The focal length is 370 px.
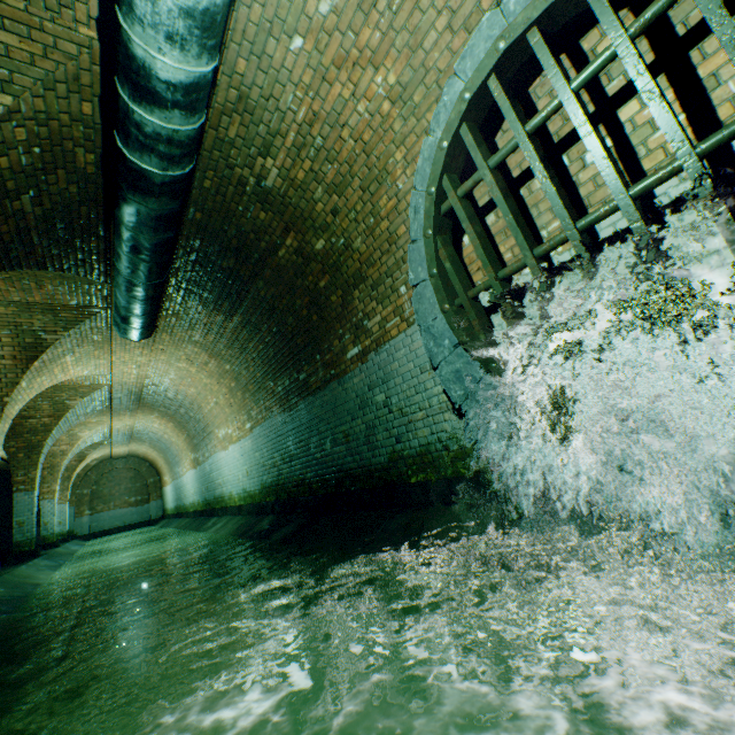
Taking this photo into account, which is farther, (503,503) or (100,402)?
(100,402)

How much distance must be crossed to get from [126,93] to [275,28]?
141 centimetres

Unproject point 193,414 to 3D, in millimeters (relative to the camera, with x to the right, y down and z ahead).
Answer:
(-5955, 1592, 12578)

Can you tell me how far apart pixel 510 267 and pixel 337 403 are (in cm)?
342

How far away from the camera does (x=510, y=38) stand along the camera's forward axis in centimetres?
223

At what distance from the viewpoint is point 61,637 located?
10.5 feet

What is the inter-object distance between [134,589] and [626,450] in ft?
20.9

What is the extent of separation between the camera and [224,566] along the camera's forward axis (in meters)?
5.36

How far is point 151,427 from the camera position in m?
16.7

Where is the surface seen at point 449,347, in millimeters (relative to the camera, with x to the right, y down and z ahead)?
(733, -179, 3279)

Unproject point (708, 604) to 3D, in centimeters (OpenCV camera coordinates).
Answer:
(137, 95, 148)

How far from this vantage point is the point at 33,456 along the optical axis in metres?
10.7

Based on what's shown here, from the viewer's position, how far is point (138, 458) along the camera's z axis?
24.5 meters

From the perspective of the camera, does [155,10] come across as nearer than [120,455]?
Yes

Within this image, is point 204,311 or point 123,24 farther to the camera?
point 204,311

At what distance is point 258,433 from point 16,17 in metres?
6.93

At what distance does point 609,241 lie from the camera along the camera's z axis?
2.47 metres

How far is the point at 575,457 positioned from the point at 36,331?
8785 millimetres

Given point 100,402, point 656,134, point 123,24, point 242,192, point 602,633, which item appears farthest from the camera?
point 100,402

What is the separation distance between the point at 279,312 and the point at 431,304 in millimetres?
3572

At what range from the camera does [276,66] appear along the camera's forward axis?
11.3 ft

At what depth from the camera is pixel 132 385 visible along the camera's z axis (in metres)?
11.1

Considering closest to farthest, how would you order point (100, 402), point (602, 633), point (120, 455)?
point (602, 633), point (100, 402), point (120, 455)
